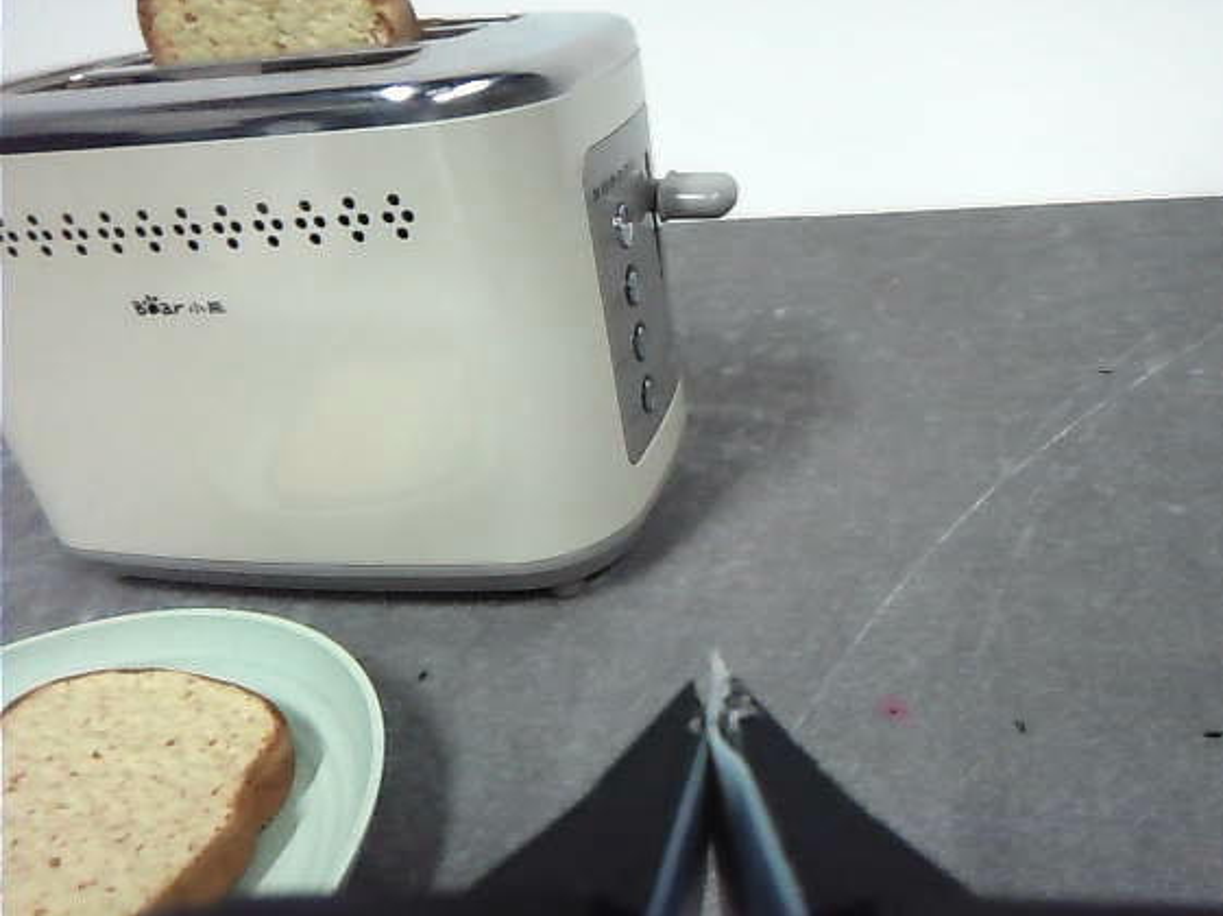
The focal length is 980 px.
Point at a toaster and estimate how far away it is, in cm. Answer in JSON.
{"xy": [341, 328], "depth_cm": 30.4}
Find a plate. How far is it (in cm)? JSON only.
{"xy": [277, 659], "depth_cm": 32.3}
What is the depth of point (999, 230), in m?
0.68
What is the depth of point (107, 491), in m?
0.36
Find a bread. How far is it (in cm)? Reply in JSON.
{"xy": [171, 38], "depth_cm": 34.7}
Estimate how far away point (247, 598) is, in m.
0.39
